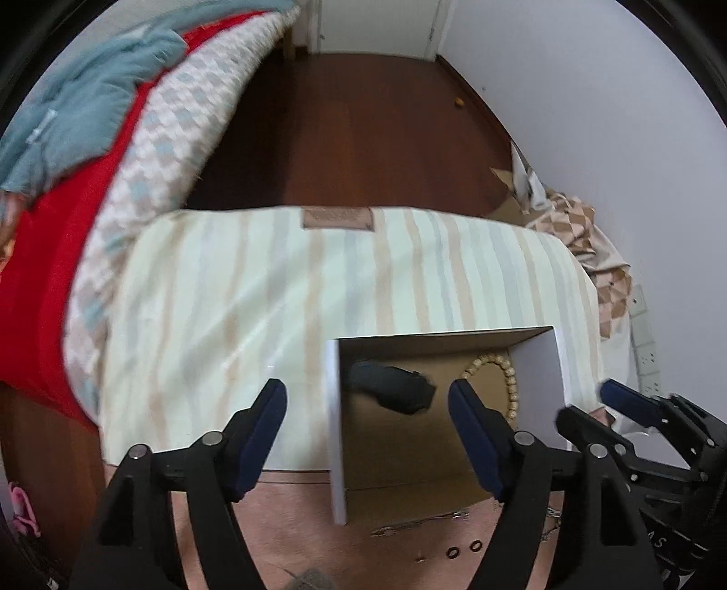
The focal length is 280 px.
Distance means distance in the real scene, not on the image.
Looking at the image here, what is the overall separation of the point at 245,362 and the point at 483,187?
106.2cm

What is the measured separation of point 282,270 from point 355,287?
68 mm

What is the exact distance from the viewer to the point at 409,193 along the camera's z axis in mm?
886

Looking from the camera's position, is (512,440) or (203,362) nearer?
(512,440)

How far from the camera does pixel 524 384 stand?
220 mm

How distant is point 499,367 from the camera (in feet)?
0.788

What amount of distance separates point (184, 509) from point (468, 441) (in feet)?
0.750

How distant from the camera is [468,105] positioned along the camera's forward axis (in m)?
1.185

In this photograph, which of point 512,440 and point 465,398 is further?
point 465,398

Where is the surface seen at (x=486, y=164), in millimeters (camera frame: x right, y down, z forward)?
(521, -615, 1003)

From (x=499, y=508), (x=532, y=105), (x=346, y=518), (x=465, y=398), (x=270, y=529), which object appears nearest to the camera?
(x=465, y=398)

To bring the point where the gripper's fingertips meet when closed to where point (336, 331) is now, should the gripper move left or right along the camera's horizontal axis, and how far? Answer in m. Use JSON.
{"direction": "left", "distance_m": 0.024}

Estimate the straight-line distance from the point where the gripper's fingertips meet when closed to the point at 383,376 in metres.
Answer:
0.055

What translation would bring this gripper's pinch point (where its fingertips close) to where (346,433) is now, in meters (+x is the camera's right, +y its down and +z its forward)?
(-0.015, 0.066, 0.078)

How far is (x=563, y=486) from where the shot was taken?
5.8cm

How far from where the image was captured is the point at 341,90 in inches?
43.27

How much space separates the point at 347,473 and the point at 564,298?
0.301m

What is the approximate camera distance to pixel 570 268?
0.927ft

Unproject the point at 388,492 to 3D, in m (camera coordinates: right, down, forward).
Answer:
(0.018, 0.148, 0.188)

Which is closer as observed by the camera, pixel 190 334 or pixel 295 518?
pixel 295 518

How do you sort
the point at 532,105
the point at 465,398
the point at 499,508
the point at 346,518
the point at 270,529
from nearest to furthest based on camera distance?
the point at 465,398 → the point at 346,518 → the point at 270,529 → the point at 499,508 → the point at 532,105

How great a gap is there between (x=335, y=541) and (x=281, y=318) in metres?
0.203

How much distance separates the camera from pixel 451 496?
157mm

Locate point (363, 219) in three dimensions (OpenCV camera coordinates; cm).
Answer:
(-0.2, -9.0, 27.5)

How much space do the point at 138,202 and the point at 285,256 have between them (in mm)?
238

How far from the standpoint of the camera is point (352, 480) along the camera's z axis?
0.641 feet

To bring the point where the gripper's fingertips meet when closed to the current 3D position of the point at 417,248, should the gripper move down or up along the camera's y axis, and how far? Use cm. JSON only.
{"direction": "up", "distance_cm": 9.3}
